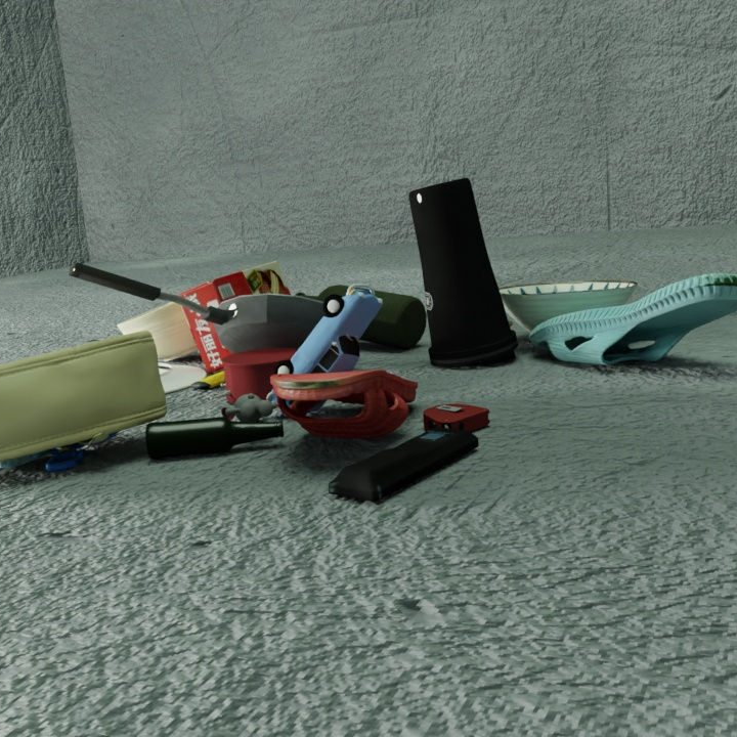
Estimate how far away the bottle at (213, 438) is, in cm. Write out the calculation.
Opposite edges: (145, 441), (283, 427)
True size ≈ 12.5 cm
Apparent size = √((283 − 145)² + (441 − 427)²) = 139 px
Focal length ≈ 940 px
Depth = focal length × true size ÷ apparent size = 940 × 12.5 ÷ 139 = 84.5 cm
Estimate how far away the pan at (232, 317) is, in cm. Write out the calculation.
Opposite edges: (70, 275), (344, 309)
True size ≈ 31.8 cm
Apparent size = √((344 − 70)² + (309 − 275)²) = 276 px
Depth = focal length × true size ÷ apparent size = 940 × 31.8 ÷ 276 = 108.3 cm
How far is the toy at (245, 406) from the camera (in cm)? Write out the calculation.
Opposite edges: (222, 409), (276, 407)
True size ≈ 5.3 cm
Apparent size = √((276 − 222)² + (409 − 407)²) = 54 px
Depth = focal length × true size ÷ apparent size = 940 × 5.3 ÷ 54 = 92.3 cm
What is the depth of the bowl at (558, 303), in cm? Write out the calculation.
Opposite edges: (502, 302), (635, 289)
True size ≈ 16.9 cm
Apparent size = √((635 − 502)² + (302 − 289)²) = 134 px
Depth = focal length × true size ÷ apparent size = 940 × 16.9 ÷ 134 = 118.6 cm
